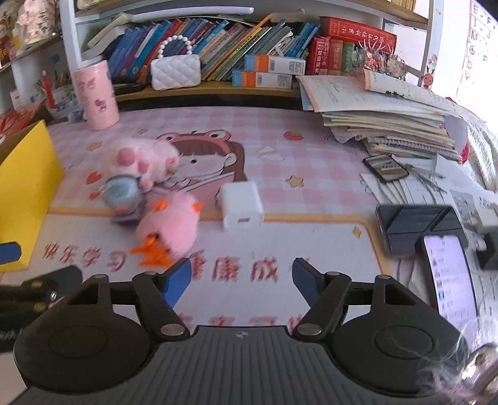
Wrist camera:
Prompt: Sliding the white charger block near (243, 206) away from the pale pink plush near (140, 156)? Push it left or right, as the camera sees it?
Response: right

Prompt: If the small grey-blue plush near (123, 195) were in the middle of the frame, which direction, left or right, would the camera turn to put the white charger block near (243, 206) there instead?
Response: right

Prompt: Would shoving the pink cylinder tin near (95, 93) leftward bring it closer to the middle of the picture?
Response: no

